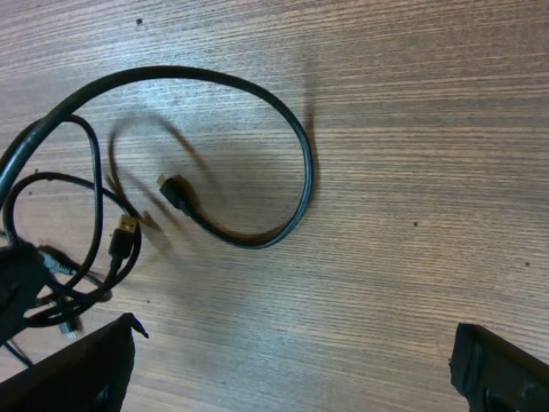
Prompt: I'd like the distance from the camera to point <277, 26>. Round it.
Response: about 22 cm

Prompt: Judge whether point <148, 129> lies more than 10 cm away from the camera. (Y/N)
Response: Y

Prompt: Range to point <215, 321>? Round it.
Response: about 30 cm

